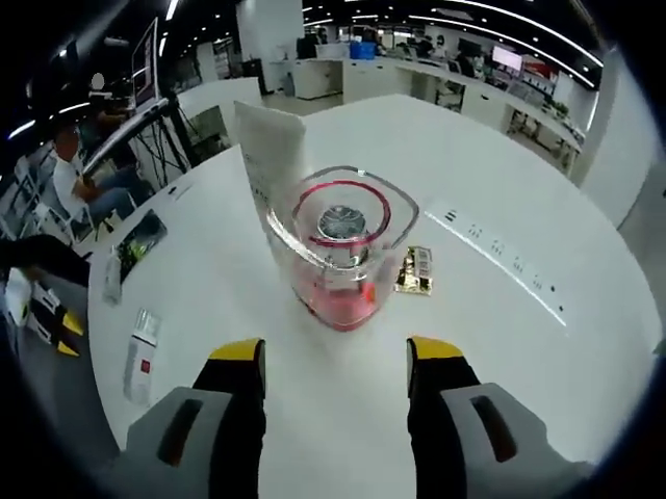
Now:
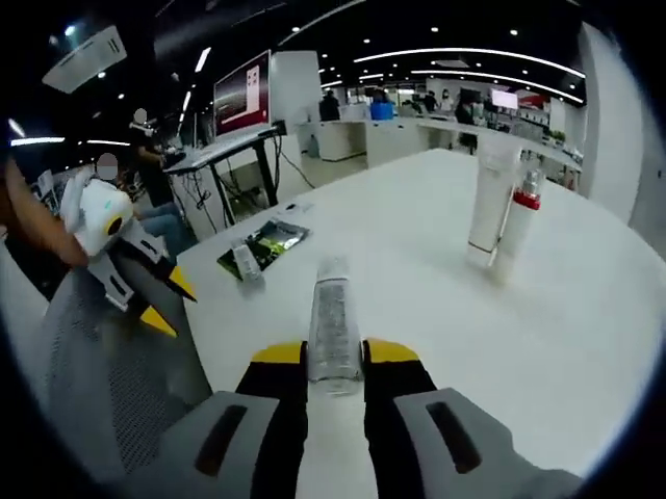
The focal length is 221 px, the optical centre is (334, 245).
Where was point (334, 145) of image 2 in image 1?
[309, 83]
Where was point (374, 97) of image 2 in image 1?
[363, 36]
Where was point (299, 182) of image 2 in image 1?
hidden
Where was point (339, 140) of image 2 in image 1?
[315, 79]
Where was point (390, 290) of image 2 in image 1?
[190, 330]
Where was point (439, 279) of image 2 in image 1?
[243, 329]
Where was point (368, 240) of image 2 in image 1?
[203, 249]
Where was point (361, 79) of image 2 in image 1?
[354, 19]
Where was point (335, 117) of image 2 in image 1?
[312, 56]
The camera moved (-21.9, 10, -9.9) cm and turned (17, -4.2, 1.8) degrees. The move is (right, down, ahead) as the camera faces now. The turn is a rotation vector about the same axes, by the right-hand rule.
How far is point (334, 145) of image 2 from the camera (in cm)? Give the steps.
Same point in image 1: (309, 83)
Lens distortion: too large to triangulate
Estimated depth ~ 356.2 cm
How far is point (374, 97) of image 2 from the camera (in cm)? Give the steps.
Same point in image 1: (363, 36)
Lens distortion: too large to triangulate
Estimated depth ~ 424.8 cm
